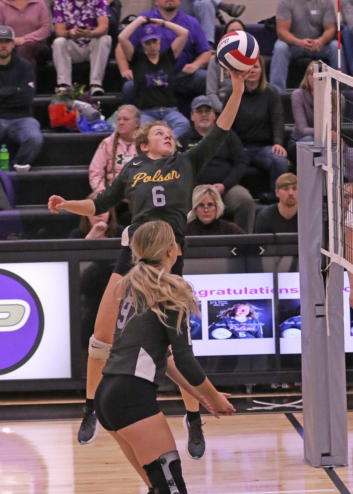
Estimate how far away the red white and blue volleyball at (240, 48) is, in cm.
779.3
